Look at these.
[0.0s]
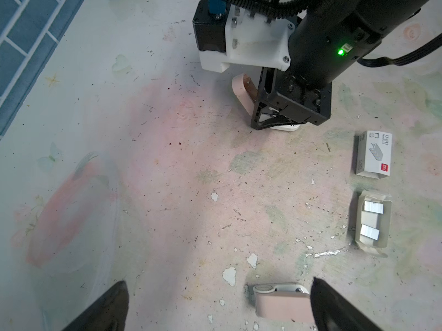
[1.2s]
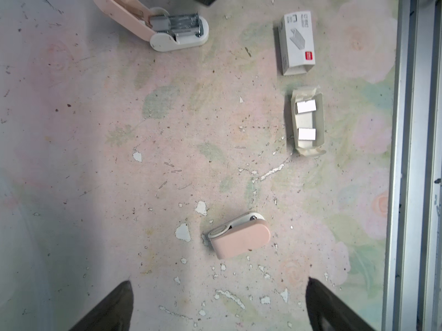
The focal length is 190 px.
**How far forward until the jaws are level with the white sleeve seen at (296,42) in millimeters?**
185

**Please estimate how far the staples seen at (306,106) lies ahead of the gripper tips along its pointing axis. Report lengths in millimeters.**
168

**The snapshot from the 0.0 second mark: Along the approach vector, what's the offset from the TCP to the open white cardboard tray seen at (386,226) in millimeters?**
114

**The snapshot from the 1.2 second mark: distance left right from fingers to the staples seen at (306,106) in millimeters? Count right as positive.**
106

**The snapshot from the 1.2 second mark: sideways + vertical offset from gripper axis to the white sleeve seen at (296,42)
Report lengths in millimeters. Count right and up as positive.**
89, 122

